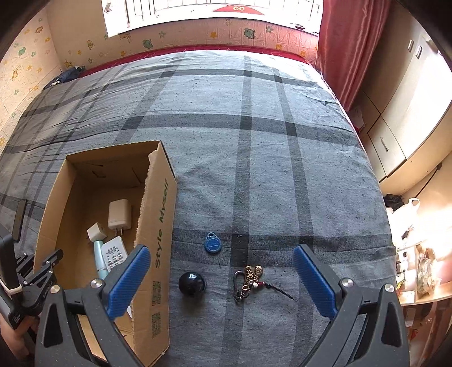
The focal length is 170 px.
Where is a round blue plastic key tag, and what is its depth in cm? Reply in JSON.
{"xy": [212, 245], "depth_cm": 26.8}
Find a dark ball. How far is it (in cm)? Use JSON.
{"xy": [192, 283], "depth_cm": 21.3}
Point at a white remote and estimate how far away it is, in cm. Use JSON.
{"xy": [113, 250], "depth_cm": 23.6}
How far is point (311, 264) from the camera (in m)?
0.085
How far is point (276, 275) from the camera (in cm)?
24.8
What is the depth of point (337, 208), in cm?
29.6
